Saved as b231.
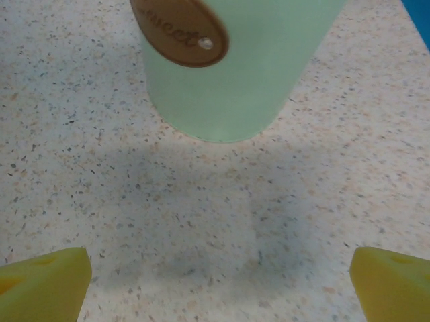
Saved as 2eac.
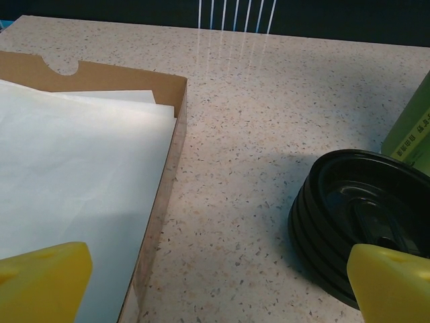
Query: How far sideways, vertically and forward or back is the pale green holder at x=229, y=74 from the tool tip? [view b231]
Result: right: 0.4 cm; up: 5.6 cm; forward: 5.5 cm
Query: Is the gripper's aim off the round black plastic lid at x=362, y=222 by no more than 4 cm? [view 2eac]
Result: nope
